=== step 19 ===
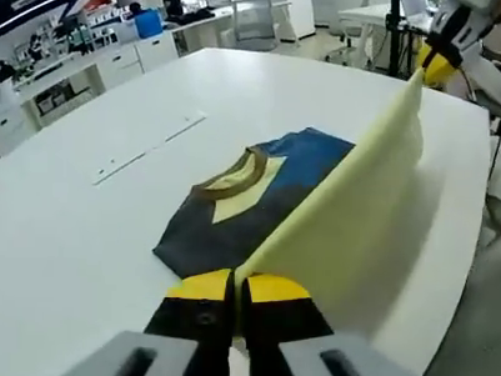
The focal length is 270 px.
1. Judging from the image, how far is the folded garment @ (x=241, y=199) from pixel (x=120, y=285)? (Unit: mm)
205 millimeters
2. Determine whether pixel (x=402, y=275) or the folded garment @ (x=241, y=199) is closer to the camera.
pixel (x=402, y=275)
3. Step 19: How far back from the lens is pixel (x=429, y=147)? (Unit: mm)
389 millimeters
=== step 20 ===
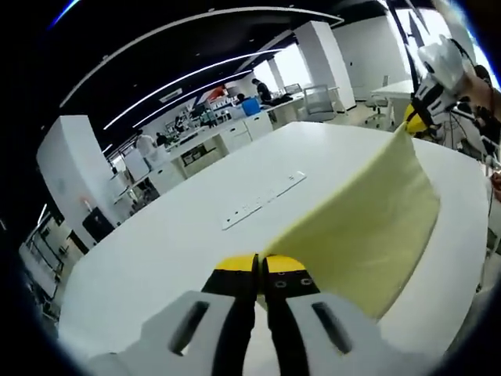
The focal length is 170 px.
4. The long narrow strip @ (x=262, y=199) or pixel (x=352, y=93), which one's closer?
the long narrow strip @ (x=262, y=199)
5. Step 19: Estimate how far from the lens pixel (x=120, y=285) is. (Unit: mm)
297 millimeters
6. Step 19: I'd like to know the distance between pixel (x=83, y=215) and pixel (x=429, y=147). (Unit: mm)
626 millimeters
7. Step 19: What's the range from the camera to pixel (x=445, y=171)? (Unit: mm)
342 millimeters
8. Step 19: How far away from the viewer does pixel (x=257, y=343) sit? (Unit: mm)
71 millimeters
